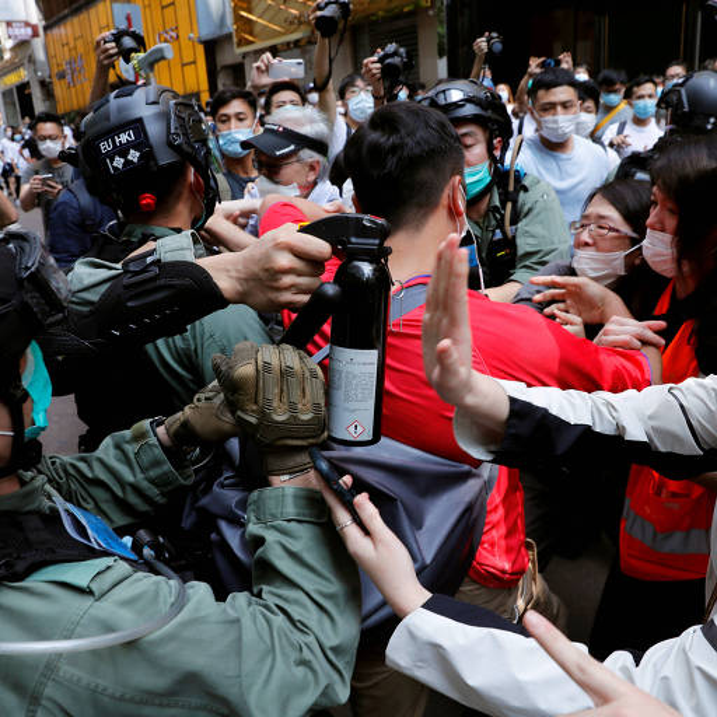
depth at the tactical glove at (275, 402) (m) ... 0.757
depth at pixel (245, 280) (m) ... 0.920
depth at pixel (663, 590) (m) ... 1.111
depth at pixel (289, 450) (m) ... 0.791
